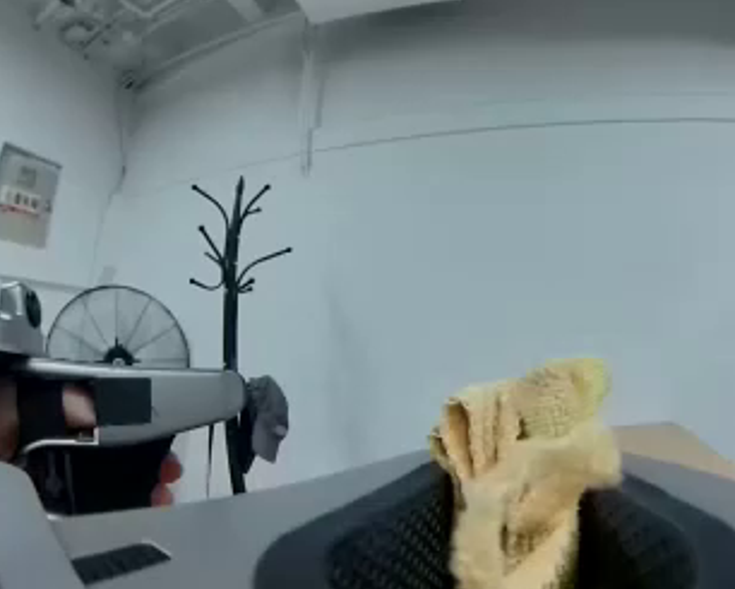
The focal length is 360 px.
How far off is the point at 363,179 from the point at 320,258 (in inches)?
18.68

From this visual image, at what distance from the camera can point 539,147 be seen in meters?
1.559

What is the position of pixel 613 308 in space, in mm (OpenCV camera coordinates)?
(1052, 81, 1346)

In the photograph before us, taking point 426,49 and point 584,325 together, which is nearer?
point 584,325

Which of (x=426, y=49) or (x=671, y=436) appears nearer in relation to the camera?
(x=671, y=436)

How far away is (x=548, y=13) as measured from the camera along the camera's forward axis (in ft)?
5.265

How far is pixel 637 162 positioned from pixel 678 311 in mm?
758

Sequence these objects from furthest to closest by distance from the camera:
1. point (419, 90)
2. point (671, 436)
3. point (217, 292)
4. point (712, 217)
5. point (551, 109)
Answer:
point (217, 292) → point (419, 90) → point (551, 109) → point (712, 217) → point (671, 436)

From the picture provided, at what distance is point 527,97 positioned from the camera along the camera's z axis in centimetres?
161.5

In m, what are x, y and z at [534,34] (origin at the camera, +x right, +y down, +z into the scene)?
(0.834, -1.490, 1.630)

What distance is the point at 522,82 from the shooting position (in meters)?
1.634

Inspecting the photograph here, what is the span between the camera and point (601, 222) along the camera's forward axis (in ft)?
4.584

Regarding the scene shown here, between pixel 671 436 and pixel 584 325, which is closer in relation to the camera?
pixel 671 436

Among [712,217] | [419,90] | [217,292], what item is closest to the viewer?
[712,217]

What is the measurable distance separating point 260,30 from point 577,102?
2284mm

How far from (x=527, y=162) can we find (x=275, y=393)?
149.4 centimetres

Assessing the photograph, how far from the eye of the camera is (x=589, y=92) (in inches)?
57.76

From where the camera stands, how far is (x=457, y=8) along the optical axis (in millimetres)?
1864

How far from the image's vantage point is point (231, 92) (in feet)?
8.240

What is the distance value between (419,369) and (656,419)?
1.120 m

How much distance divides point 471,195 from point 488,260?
1.109ft

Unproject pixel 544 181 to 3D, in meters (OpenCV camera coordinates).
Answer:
(0.806, -0.542, 1.535)

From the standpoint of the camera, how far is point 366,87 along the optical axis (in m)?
2.046
